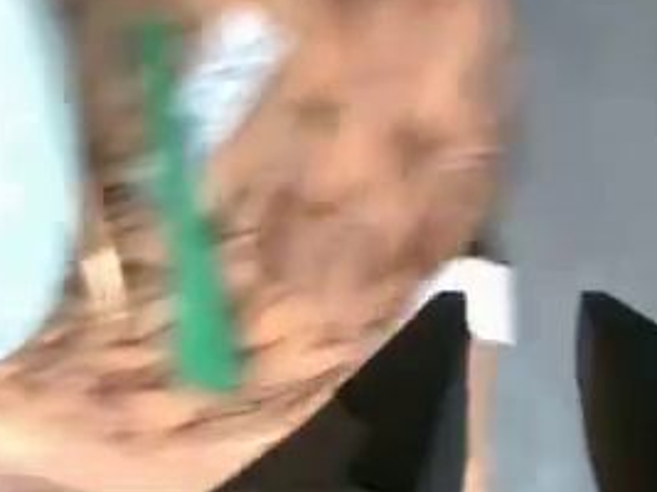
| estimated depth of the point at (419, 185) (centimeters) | 17.2 |
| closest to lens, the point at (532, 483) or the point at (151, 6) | point at (151, 6) |
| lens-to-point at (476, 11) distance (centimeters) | 14.0 |
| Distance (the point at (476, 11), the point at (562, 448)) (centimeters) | 12.2 |
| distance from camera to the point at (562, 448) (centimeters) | 20.7 |
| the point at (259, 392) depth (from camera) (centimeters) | 24.4 |
